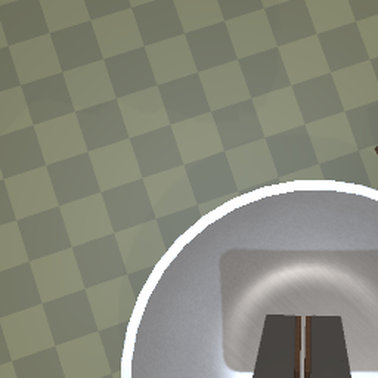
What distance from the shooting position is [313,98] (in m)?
0.227

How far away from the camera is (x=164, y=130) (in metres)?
0.233

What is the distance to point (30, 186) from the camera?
0.777 ft

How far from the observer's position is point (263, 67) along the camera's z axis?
23.1 centimetres

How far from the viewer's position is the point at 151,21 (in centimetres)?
23.9

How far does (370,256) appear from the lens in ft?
0.675

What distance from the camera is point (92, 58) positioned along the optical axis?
24.0 cm

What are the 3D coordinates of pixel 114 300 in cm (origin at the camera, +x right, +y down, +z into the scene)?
(-2.6, 4.1, 22.7)

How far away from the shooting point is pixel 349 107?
0.736 feet

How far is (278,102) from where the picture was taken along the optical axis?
0.228m

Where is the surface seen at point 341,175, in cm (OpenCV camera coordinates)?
(5.7, -0.5, 22.1)

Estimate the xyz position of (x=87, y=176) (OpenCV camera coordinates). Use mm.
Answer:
(-36, -4, 235)
